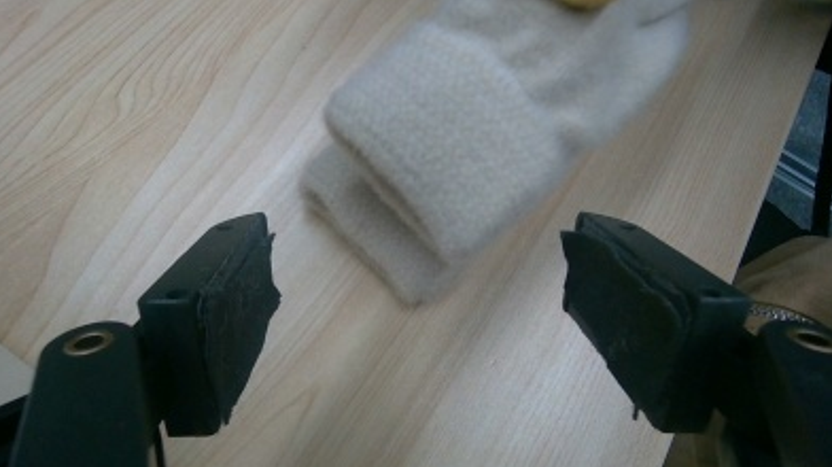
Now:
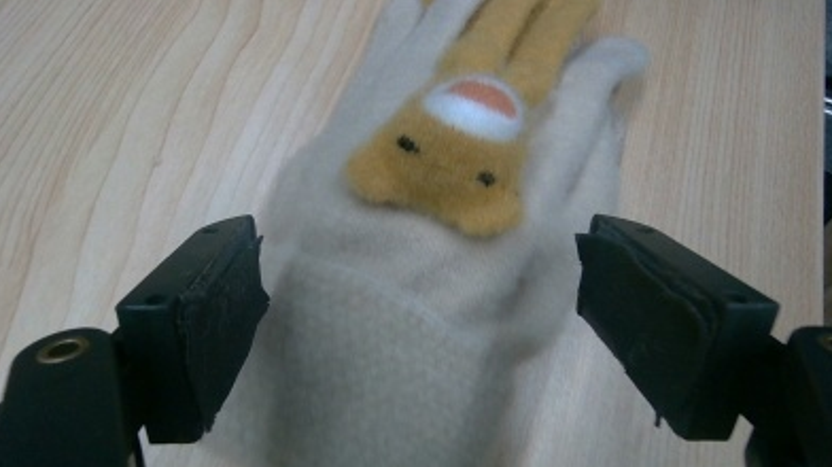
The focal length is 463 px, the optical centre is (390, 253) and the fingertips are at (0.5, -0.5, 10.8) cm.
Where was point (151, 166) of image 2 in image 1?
[300, 49]
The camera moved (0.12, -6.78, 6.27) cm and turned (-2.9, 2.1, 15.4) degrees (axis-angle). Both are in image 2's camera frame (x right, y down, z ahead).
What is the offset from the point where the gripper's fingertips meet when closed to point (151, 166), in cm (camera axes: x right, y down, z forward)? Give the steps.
Same point in image 1: (300, 49)
Lens distortion: small
Corrected for the turn = (300, 49) rotated by (2.9, -2.1, -15.4) degrees = (224, 53)
Parallax in y = 53 - 166 = -113 px
Pixels from centre = 53 - 253 = -200 px
Depth = (focal length * move down - pixels from centre * move ahead) / parallax = (463 * (-6.78) - (-200) * 6.27) / (-113) = (-3139.14 - (-1254)) / (-113) = -1885.14 / (-113) = 16.7 cm
Right of the camera = (x - centre x) * depth / focal length = (151 - 390) * 16.7 / 463 = -8.6 cm
Down from the camera = (y - centre y) * depth / focal length = (166 - 253) * 16.7 / 463 = -3.1 cm
From the fingertips = (right, down, depth) - fingertips = (-8.6, -3.1, 16.7) - (0.5, -0.5, 10.8) = (-9.1, -2.6, 5.9) cm
Is that point where the fingertips would close? no
